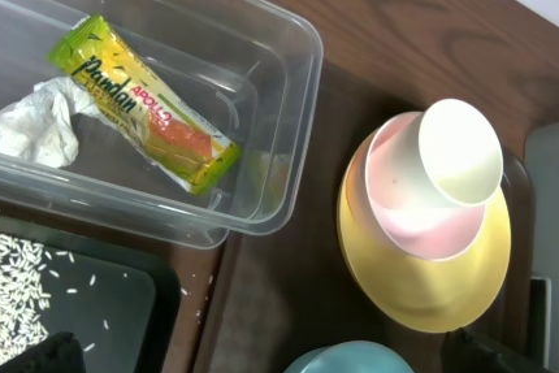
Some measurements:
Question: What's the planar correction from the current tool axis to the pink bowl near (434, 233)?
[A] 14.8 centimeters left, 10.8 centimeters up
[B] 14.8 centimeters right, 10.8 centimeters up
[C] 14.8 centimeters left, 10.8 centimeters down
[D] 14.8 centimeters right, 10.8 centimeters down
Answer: D

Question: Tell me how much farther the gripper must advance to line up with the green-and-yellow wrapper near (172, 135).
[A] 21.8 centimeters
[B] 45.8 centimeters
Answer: A

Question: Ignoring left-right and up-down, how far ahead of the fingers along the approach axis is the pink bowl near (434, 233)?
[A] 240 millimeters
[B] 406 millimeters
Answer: A

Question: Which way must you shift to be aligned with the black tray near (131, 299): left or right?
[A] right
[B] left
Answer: B

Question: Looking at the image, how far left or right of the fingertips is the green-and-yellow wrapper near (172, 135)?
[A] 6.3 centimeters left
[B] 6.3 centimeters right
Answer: A

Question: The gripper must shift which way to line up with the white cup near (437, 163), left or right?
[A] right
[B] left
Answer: A

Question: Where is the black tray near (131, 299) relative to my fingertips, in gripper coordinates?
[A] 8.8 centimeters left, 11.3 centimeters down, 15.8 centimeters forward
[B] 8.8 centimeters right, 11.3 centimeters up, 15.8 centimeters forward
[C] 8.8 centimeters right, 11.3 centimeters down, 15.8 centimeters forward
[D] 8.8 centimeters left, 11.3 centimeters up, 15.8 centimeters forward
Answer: A

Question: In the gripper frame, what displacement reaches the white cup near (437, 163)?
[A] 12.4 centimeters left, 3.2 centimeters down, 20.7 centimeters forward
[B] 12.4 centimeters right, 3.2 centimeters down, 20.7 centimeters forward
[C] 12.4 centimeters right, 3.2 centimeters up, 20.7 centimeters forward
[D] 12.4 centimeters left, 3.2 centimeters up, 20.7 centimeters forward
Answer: B

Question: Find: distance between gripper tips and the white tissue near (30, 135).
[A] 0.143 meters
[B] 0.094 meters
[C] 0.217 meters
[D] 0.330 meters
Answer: C

